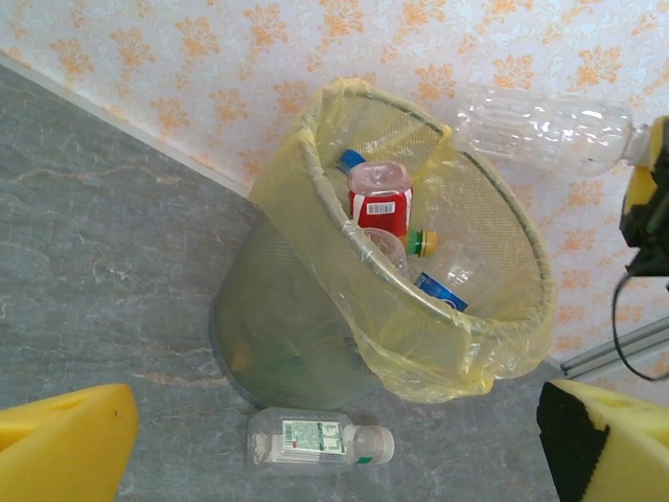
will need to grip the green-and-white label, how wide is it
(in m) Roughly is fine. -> The green-and-white label: about 0.03m.
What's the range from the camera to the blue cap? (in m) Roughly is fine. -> I'd say 0.43m.
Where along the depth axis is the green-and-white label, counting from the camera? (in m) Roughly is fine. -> 0.40m, roughly.
